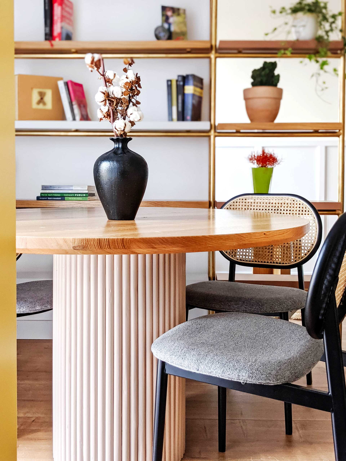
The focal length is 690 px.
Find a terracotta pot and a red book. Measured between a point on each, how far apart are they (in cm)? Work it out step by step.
Terracotta pot: at (262, 103), depth ≈ 353.2 cm
Red book: at (78, 100), depth ≈ 359.7 cm
Difference in the image plane ≈ 95.6 cm
Depth difference = 359.7 - 353.2 = 6.5 cm
Total distance = √(difference in the image plane² + depth difference²) = √(95.6² + 6.5²) = 95.8 cm
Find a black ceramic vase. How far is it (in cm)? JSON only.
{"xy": [120, 180], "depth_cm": 233.7}
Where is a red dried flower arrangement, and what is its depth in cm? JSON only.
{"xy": [264, 159], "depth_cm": 348.5}
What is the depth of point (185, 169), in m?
3.772
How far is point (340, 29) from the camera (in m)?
3.548
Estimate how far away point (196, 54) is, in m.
3.578
